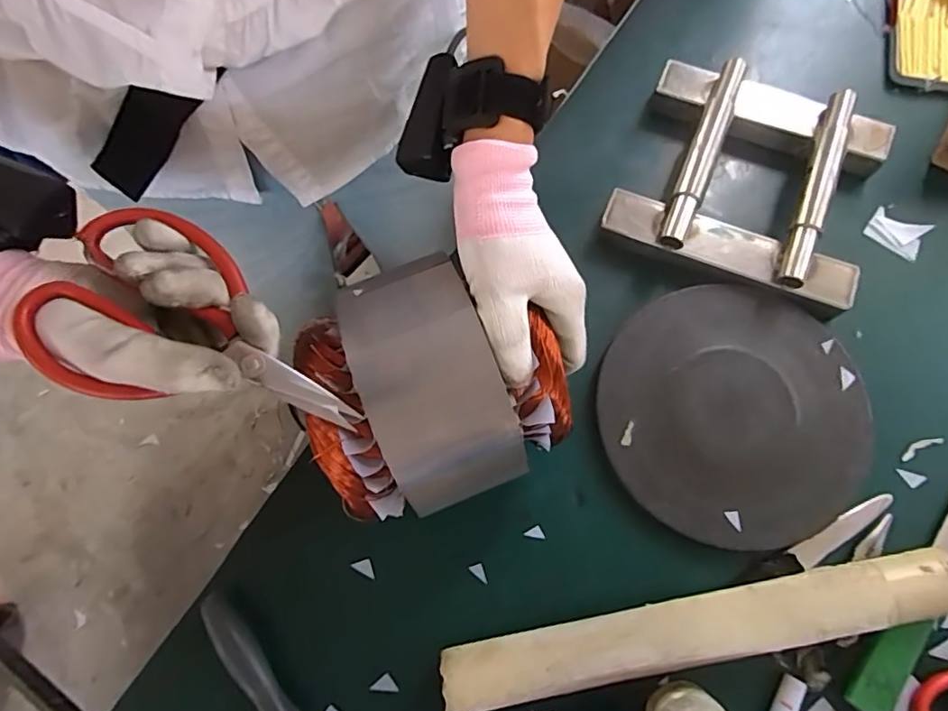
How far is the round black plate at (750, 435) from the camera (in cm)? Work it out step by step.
Edge pixels: (596, 418), (873, 418)
Actual size across the line of sight ~ 20.9 cm
Size in the image = 873 - 596 = 277 px
Focal length ~ 550 px
Distance = focal length * actual size / size in the image = 550 * 20.9 / 277 = 41.5 cm
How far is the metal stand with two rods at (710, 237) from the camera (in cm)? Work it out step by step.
Edge pixels: (606, 202), (857, 289)
Actual size across the line of sight ~ 21.8 cm
Size in the image = sqrt((857 - 606)**2 + (289 - 202)**2) = 266 px
Distance = focal length * actual size / size in the image = 550 * 21.8 / 266 = 45.1 cm
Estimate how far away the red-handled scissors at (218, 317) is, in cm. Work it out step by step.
Edge pixels: (34, 369), (357, 409)
Actual size across the line of sight ~ 16.5 cm
Size in the image = sqrt((357 - 34)**2 + (409 - 369)**2) = 325 px
Distance = focal length * actual size / size in the image = 550 * 16.5 / 325 = 27.9 cm
